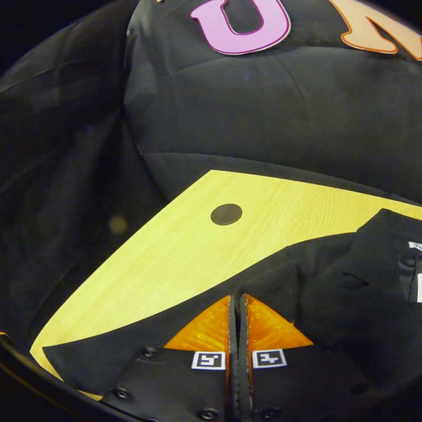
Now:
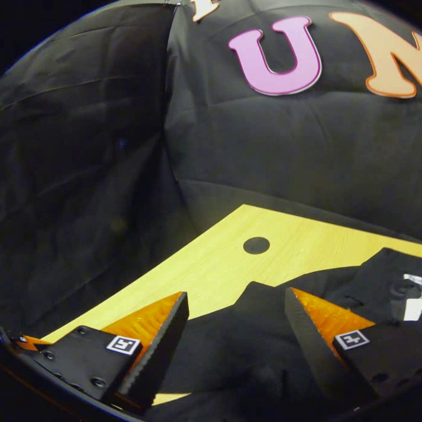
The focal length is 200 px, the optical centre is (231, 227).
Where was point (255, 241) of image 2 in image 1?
[225, 210]
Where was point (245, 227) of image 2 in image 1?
[213, 194]
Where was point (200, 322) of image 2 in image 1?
[164, 316]
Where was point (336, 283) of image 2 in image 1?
[329, 256]
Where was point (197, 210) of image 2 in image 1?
[165, 183]
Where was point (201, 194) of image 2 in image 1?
[168, 166]
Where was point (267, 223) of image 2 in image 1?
[239, 187]
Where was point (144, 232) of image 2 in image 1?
[112, 215]
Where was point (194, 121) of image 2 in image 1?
[155, 91]
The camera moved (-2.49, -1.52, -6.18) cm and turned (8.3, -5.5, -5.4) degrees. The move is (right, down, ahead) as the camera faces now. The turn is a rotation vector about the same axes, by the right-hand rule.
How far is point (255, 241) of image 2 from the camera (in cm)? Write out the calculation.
Match in image 1: (225, 210)
Lens distortion: small
Without the rotation = (225, 210) rotated by (-8.3, 5.5, 5.4) degrees = (244, 239)
Parallax in x = 244 − 255 = -11 px
Pixels from centre = 244 − 231 = 13 px
Depth = (focal length × move right − pixels from centre × move ahead) ÷ parallax = (200 × (-2.49) − 13 × (-6.18)) ÷ (-11) = (-498 − (-80.34)) ÷ (-11) = -417.66 ÷ (-11) = 38.0 cm
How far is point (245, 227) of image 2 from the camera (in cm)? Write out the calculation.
Match in image 1: (213, 194)
Lens distortion: too large to triangulate
Estimated depth ≈ 43.6 cm
